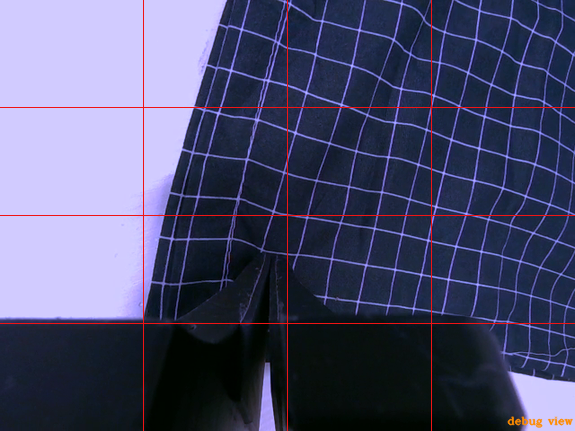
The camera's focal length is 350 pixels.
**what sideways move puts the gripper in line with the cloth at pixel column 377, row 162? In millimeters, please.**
47 millimeters right

